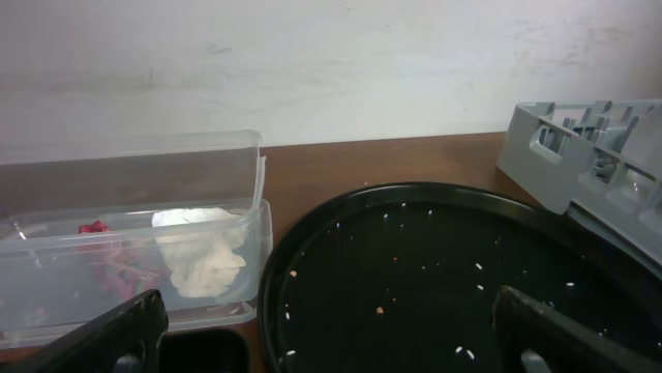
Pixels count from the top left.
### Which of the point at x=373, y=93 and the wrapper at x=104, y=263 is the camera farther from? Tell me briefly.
It would be the point at x=373, y=93.

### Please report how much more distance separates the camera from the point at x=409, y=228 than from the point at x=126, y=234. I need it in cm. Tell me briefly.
Just about 17.3cm.

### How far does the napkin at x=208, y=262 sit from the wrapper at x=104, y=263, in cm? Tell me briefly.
7.2cm or so.

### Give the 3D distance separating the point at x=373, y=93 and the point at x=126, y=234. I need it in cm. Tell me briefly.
Best guess: 48.7cm.

